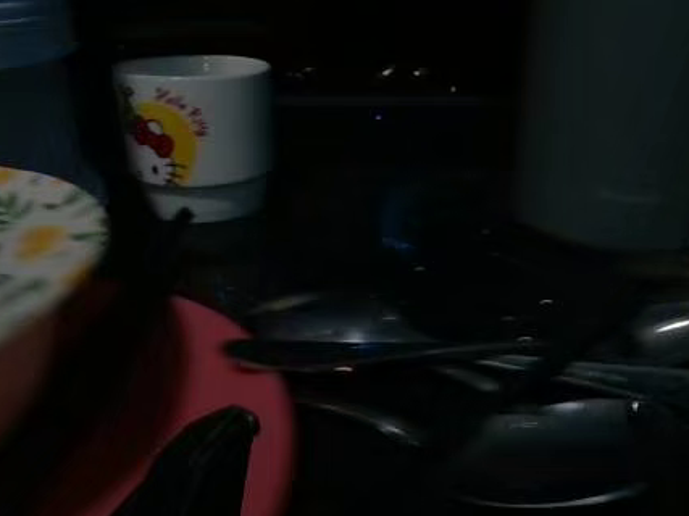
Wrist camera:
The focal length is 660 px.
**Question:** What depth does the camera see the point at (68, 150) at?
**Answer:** 37.7 centimeters.

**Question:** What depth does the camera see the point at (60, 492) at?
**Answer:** 17.6 centimeters.

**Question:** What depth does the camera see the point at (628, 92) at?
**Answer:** 31.3 centimeters.

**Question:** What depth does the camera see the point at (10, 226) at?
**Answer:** 21.6 centimeters.

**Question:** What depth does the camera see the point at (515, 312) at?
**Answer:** 29.0 centimeters.

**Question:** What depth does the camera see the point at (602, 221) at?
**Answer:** 34.1 centimeters.

